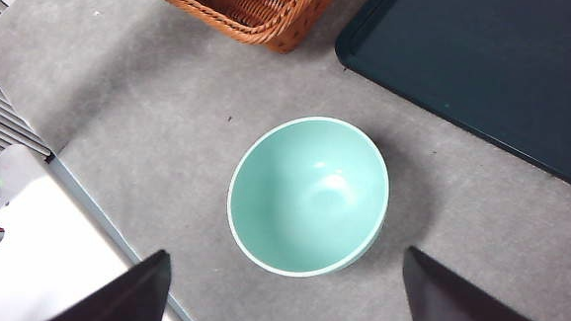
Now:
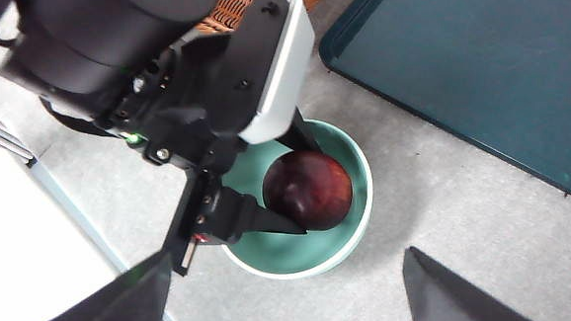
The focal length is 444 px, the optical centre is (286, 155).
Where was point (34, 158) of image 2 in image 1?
[51, 154]
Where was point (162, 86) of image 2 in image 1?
moved
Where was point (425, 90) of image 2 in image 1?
[442, 88]
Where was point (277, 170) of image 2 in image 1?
moved
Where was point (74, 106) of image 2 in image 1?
moved
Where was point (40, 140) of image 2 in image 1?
[58, 137]
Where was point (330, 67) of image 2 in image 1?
[346, 65]
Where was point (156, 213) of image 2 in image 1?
[172, 210]
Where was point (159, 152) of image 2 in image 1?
moved
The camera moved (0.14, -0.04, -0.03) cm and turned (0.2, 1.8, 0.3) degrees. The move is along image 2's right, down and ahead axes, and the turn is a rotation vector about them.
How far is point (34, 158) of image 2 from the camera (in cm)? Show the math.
Match in image 1: (51, 154)
Lens distortion: small
Corrected for the turn = (51, 154) rotated by (-0.2, -1.8, -0.3) degrees = (33, 157)
Parallax in x = 33 - 34 = -1 px, too small to triangulate
Depth by eye ≈ 51.3 cm
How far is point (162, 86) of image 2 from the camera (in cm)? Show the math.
Match in image 1: it moved, so can't triangulate
Depth by eye ≈ 21.2 cm
